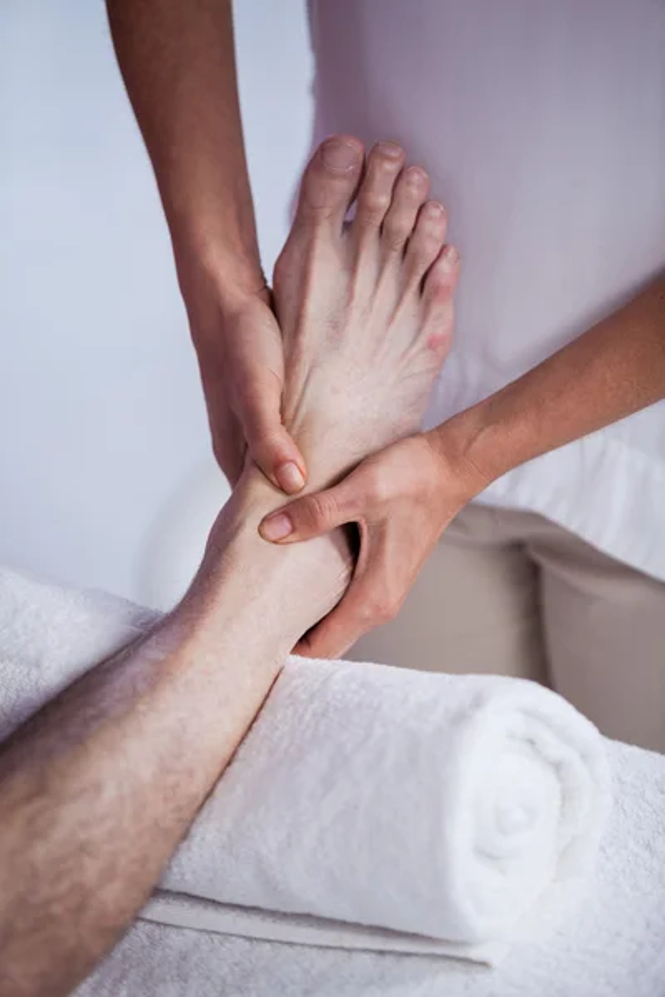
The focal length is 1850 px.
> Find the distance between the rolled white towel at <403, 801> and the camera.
104.7 cm
